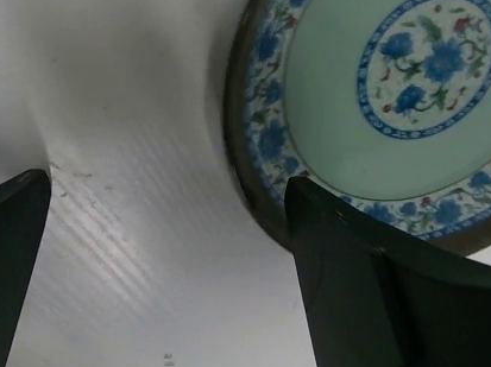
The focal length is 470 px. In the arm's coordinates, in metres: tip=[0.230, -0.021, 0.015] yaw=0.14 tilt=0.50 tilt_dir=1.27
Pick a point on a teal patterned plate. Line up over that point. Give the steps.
Teal patterned plate: at (395, 77)
Spot straight below the gripper: (159, 169)
Gap right in the image ≈ 0.079 m
Gap up in the image ≈ 0.029 m
Image right, in the arm's axes = (cos(yaw), sin(yaw)) = (cos(0.14), sin(0.14)) = (0.990, 0.140)
Image up, in the arm's axes = (-sin(yaw), cos(yaw)) = (-0.140, 0.990)
Move = gap right × image right + gap up × image up = 0.079 × (0.990, 0.140) + 0.029 × (-0.140, 0.990) = (0.074, 0.040) m
New position = tip + move = (0.230, -0.021) + (0.074, 0.040) = (0.304, 0.019) m
Distance to move = √(0.074² + 0.040²) = 0.084 m
Lined up already (within 0.02 m)? 0.084 ≥ 0.02, so no
